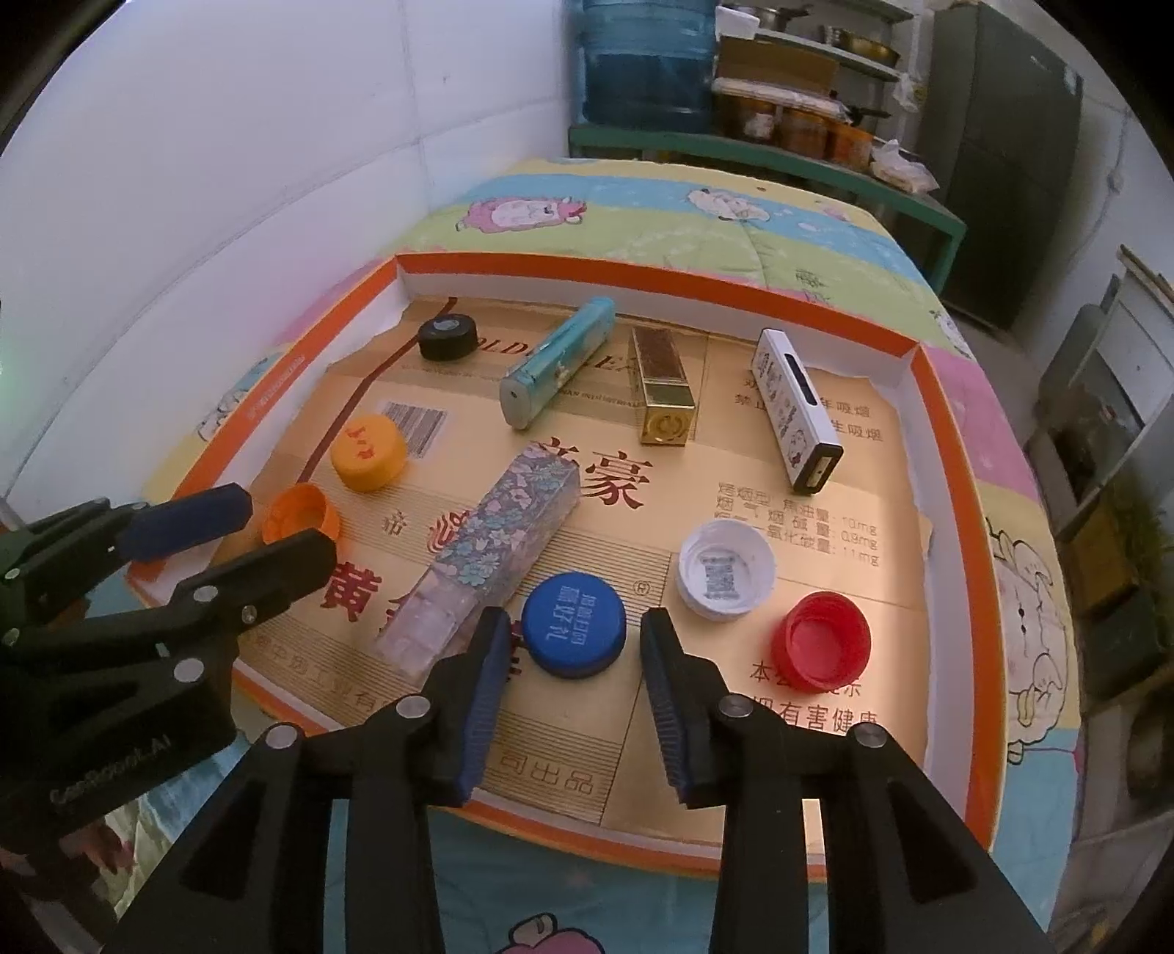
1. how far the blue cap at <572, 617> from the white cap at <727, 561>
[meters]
The real-world distance between the blue cap at <572, 617> and the white cap at <727, 561> is approximately 0.050 meters.
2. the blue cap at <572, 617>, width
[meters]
The width across the blue cap at <572, 617> works out to 0.029 meters.
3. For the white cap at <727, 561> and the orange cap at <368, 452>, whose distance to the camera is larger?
Seen from the camera, of the white cap at <727, 561> and the orange cap at <368, 452> the further one is the orange cap.
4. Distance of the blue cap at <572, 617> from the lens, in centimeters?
The blue cap at <572, 617> lies at roughly 12.0 centimeters from the camera.
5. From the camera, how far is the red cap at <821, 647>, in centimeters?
The camera is separated from the red cap at <821, 647> by 12.0 centimeters.
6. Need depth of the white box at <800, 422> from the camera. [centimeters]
From the lens, the white box at <800, 422> is about 14.8 centimeters away.
